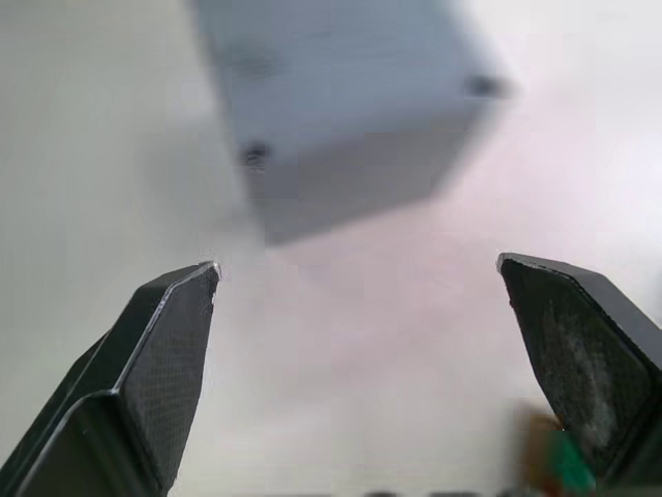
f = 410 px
Compare the depth of point column 140, row 319 and point column 261, row 45. Which is farther? point column 261, row 45
If I'm looking through this camera, how far away is point column 587, row 430? A rough figure will do. 3 in
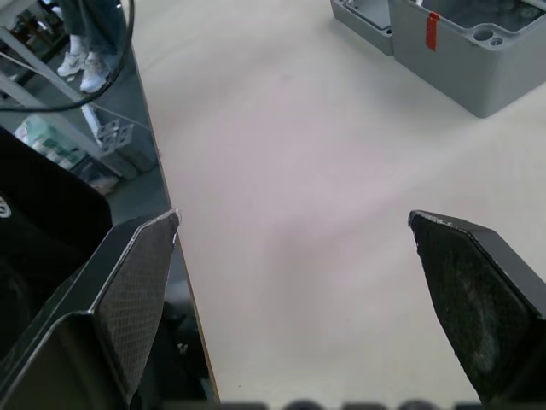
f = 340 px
Compare the depth of point column 388, row 55 and point column 513, row 351. Which is farther? point column 388, row 55
If I'm looking through this camera, how far away is point column 391, row 75? A rough figure will do. 8 in
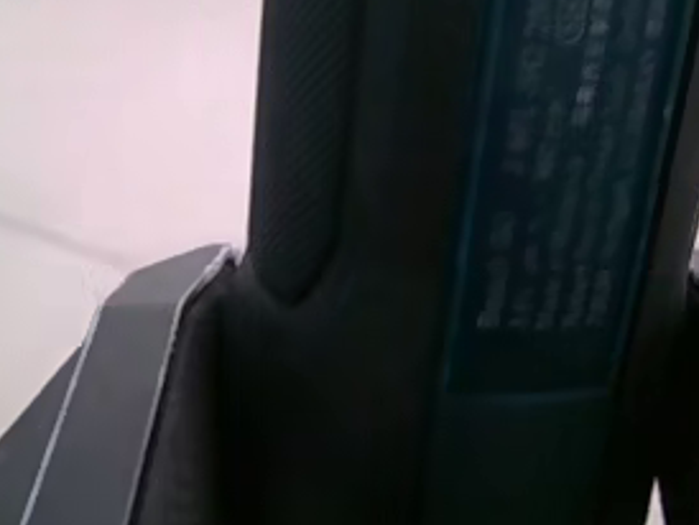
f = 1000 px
If I'm looking through this camera, how far away is point column 85, row 363? A rough figure will do. 3 in
